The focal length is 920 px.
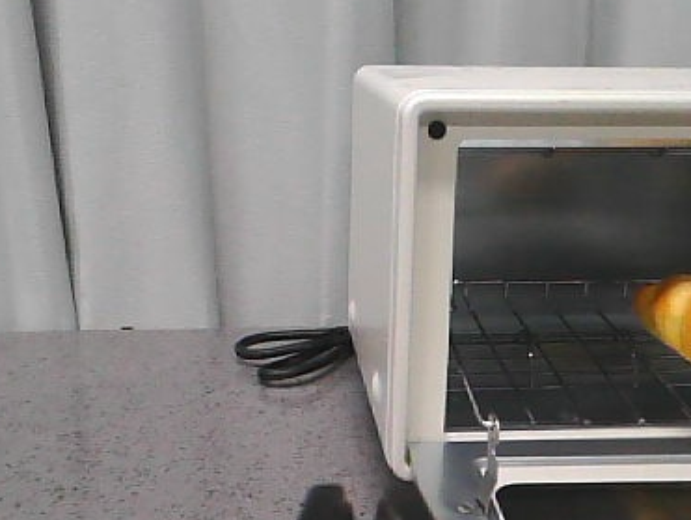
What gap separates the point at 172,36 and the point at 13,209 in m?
0.168

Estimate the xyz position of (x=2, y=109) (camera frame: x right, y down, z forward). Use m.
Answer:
(-0.237, -0.104, 0.648)

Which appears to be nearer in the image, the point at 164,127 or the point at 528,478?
the point at 528,478

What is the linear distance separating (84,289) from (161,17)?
206mm

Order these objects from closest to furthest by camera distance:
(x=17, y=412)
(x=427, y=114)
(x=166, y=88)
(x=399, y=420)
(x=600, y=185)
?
1. (x=427, y=114)
2. (x=399, y=420)
3. (x=17, y=412)
4. (x=600, y=185)
5. (x=166, y=88)

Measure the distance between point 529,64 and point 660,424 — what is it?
0.331 metres

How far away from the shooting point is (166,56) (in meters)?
0.651

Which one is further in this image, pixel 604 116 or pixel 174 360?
pixel 174 360

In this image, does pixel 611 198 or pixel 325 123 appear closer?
pixel 611 198

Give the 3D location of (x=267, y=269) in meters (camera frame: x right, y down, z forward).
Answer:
(-0.061, 0.007, 0.715)

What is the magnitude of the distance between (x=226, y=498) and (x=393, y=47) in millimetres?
361

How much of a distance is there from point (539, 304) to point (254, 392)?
7.69 inches

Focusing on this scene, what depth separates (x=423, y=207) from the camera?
39.5 centimetres

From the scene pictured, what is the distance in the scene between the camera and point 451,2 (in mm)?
682

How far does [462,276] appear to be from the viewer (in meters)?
0.609

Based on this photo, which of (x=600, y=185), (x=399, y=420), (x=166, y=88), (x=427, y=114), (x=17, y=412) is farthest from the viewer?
(x=166, y=88)

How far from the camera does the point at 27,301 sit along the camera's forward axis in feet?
2.263

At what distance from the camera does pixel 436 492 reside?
0.389 meters

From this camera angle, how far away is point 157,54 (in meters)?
0.650

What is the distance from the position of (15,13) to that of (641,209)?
44.2 centimetres

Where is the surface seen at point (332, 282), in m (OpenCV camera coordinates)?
(-0.010, 0.017, 0.713)

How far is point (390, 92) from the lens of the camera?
16.68 inches

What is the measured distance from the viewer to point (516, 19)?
2.196 ft
